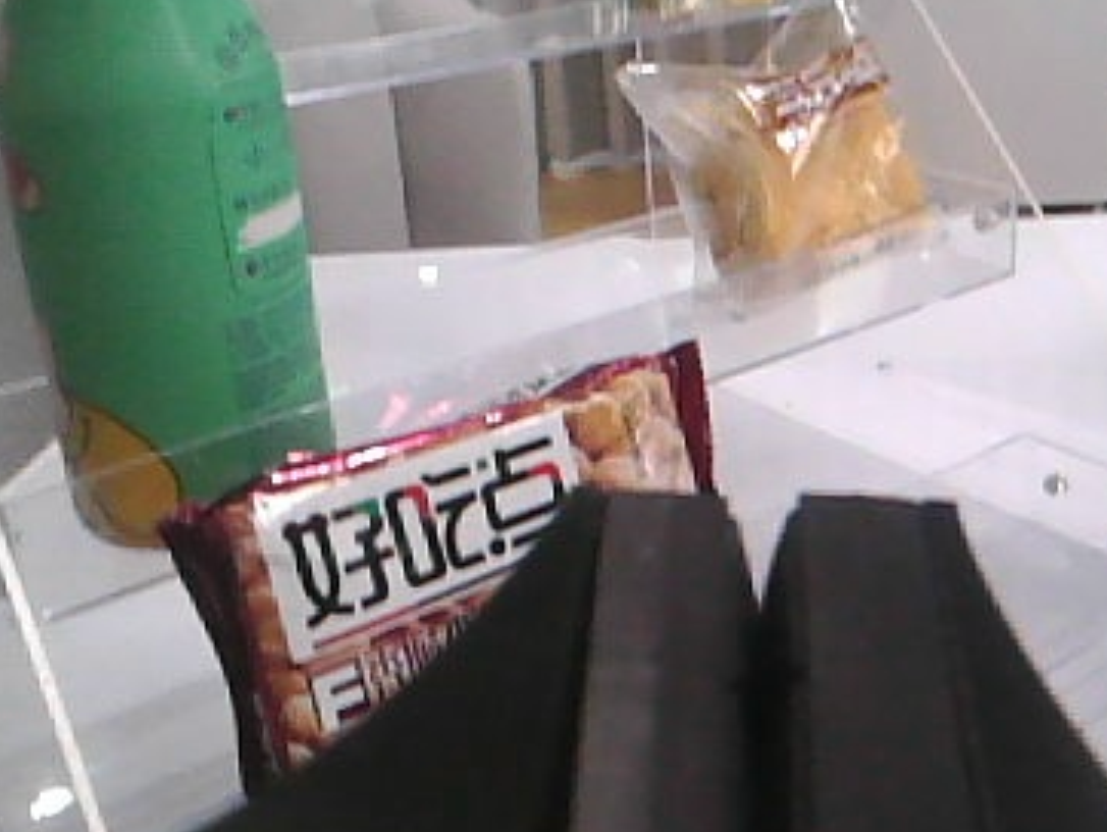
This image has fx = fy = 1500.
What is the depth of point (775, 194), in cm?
47.7
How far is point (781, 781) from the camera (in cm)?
8.1
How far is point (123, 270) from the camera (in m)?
0.352
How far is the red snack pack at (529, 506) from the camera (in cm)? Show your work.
Actual size ≈ 13.6 cm
Opposite edges: (217, 650), (709, 425)
Size in the image = √((709 − 217)² + (650 − 425)²) = 541 px
Depth = focal length × actual size / size in the image = 1500 × 13.6 / 541 = 37.7 cm
